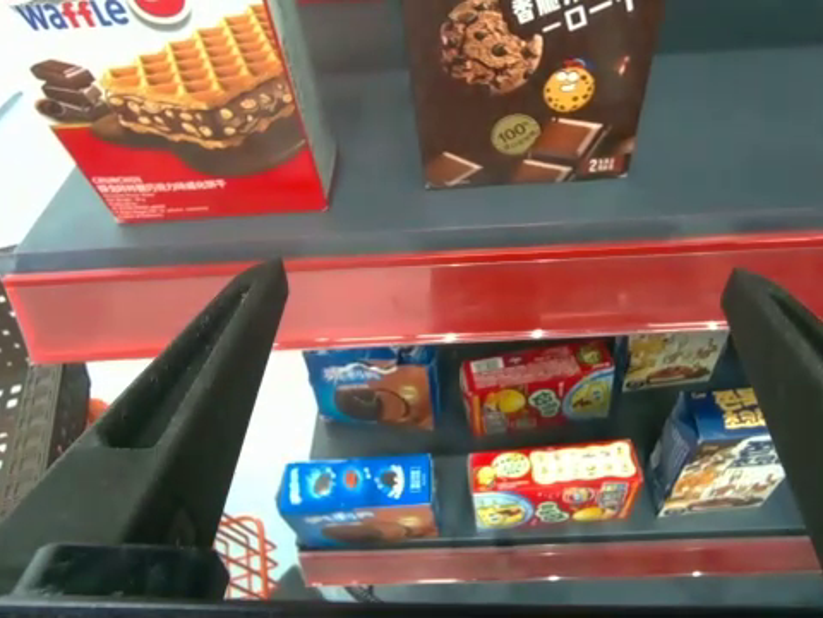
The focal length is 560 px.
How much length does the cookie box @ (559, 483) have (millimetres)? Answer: 149 millimetres.
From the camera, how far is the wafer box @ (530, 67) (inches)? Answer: 8.0 inches.
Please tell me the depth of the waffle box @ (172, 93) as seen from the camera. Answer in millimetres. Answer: 199 millimetres.
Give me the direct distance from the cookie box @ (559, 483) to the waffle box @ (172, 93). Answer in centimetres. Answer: 41.5 centimetres.
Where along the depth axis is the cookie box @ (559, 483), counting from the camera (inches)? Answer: 19.3 inches.
